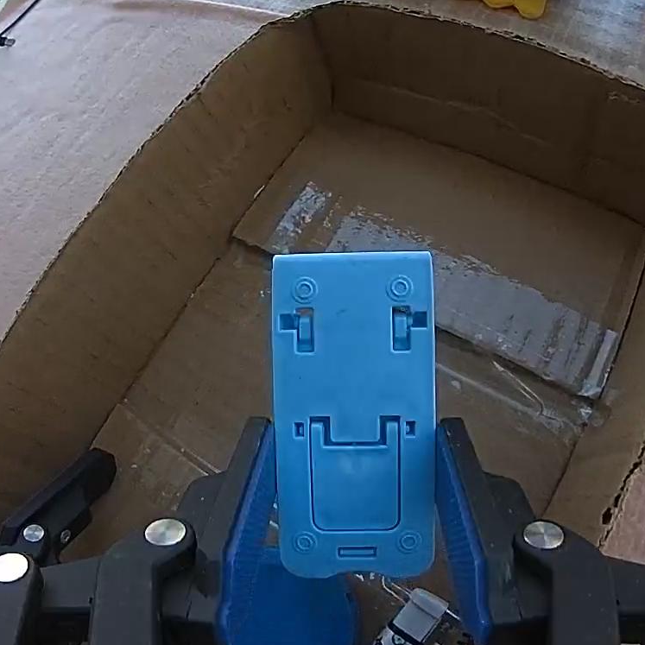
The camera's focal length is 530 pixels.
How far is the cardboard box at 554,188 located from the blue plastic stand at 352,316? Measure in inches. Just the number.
5.0
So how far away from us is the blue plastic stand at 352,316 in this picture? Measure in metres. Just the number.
0.117
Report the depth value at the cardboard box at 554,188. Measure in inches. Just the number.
8.0
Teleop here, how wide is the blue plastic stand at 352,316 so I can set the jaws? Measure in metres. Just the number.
0.036
